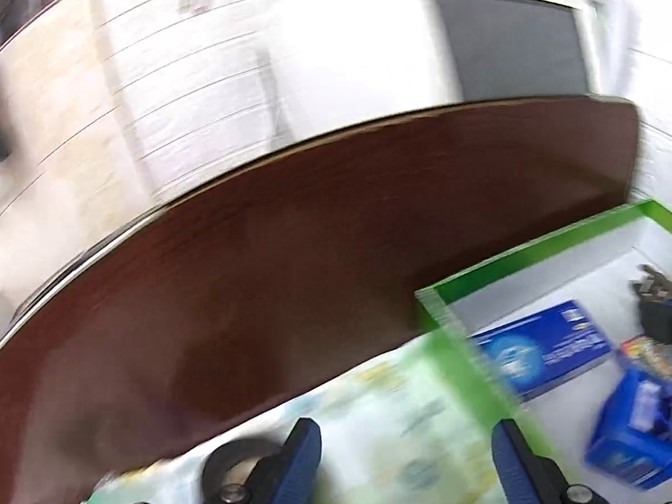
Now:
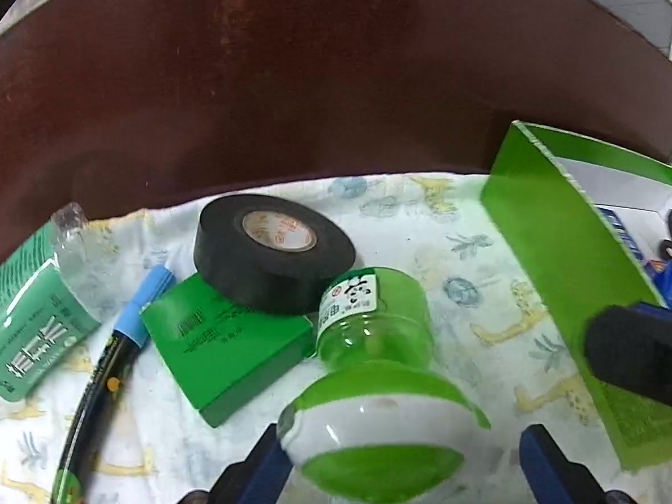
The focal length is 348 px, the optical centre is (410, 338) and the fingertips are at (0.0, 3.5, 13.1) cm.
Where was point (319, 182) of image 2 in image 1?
[279, 409]
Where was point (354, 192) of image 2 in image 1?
[308, 408]
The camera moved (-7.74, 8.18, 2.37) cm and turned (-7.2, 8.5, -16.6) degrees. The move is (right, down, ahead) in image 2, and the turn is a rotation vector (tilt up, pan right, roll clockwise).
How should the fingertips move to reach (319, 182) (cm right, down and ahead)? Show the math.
Same point in image 1: (279, 409)
Lens distortion: too large to triangulate
Depth ≈ 18.6 cm
Right of the camera ≈ -5.4 cm
Down from the camera ≈ -9.2 cm
From the fingertips = (right, down, depth) - fingertips = (-5.4, -9.2, 18.6) - (0.0, 3.5, 13.1) = (-5.4, -12.7, 5.5) cm
Between the fingers? no
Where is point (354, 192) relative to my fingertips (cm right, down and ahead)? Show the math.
Same point in image 1: (308, 408)
Lens distortion: too large to triangulate
Depth ≈ 19.6 cm
Right of the camera ≈ -3.4 cm
Down from the camera ≈ -8.9 cm
From the fingertips = (right, down, depth) - fingertips = (-3.4, -8.9, 19.6) - (0.0, 3.5, 13.1) = (-3.4, -12.4, 6.5) cm
Between the fingers? no
